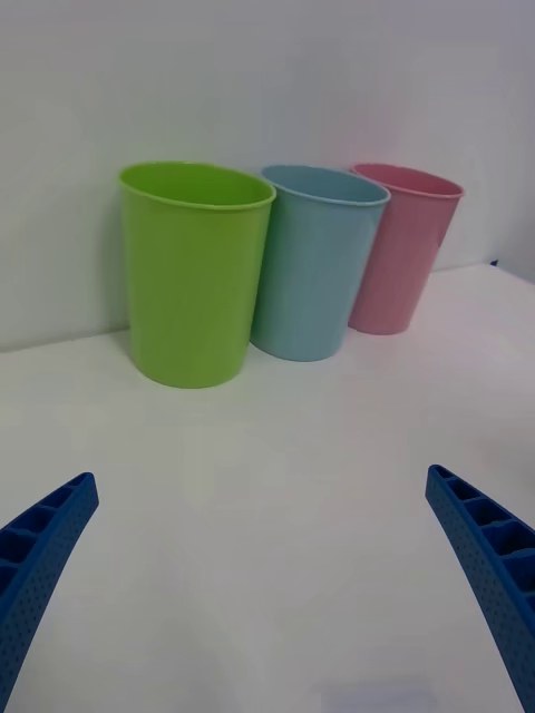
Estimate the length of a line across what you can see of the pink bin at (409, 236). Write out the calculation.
True size ≈ 25.5 cm
Edges: (405, 329), (406, 169)
Size in pixels = √((406 - 405)² + (329 - 169)²) = 160 px
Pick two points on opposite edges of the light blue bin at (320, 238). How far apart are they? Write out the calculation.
True size ≈ 26.5 cm
Edges: (314, 360), (327, 169)
Size in pixels = √((327 - 314)² + (360 - 169)²) = 191 px
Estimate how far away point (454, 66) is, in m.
0.659
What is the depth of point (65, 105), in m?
0.431
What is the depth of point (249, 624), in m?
0.314
